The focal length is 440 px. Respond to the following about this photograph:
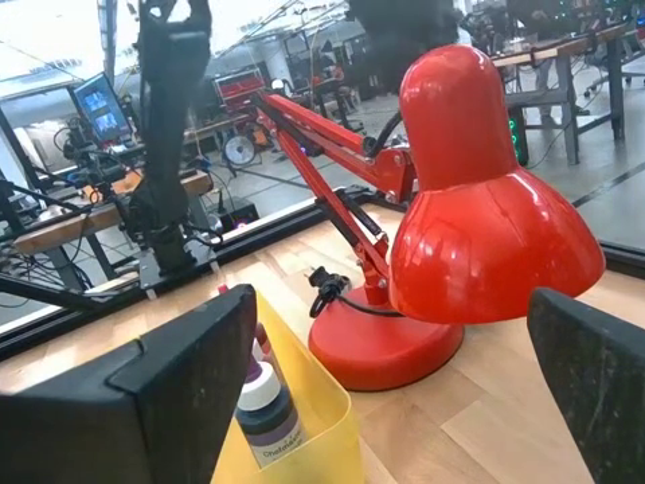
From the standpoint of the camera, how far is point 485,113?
0.217m

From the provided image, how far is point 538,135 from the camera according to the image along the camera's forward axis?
3706mm

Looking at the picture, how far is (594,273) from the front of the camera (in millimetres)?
204

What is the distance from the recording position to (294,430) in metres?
0.272

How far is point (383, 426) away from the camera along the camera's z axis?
326 millimetres

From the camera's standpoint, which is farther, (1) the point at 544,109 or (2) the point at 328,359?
(1) the point at 544,109

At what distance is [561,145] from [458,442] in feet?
12.223

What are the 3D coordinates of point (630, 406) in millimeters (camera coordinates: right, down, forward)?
(52, 28, 69)

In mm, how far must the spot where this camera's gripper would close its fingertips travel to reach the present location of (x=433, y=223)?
133

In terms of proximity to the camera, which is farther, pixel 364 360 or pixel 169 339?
pixel 364 360

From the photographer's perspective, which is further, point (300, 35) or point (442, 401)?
point (300, 35)

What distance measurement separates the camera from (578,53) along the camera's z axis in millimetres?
2625

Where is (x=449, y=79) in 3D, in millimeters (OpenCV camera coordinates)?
(64, -82, 215)

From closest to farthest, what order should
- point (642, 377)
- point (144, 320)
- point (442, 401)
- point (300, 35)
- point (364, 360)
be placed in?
point (642, 377) < point (442, 401) < point (364, 360) < point (144, 320) < point (300, 35)

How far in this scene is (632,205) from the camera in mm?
2209

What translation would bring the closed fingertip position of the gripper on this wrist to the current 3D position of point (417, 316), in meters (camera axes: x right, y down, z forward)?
(0.032, 0.021, 0.124)

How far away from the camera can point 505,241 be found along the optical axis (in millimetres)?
208

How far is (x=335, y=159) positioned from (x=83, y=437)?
354mm

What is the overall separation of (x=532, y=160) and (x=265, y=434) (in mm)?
3586

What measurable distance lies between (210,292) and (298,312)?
20.7cm

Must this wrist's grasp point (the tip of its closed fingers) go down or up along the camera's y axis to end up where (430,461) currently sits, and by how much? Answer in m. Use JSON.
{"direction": "down", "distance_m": 0.128}

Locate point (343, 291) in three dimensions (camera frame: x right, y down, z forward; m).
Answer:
(0.026, 0.058, 0.518)

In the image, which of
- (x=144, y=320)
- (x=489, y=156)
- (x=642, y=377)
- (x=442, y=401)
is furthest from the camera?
(x=144, y=320)

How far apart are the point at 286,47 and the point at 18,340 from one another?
3.376 meters

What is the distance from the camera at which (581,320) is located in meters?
0.083

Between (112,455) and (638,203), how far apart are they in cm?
276.1

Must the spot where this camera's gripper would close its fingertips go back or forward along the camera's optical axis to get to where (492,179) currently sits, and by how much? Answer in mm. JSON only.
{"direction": "forward", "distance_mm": 114}
